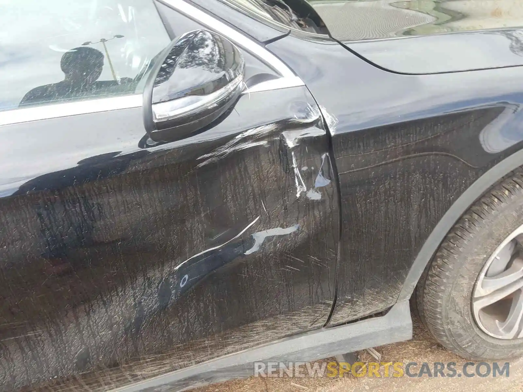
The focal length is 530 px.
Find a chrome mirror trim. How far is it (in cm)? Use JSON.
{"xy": [192, 103], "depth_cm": 87.6}
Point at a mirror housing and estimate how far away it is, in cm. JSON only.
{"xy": [191, 85], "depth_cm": 86.8}
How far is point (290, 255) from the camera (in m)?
1.051
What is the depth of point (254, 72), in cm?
97.5
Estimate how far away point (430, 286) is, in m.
1.203
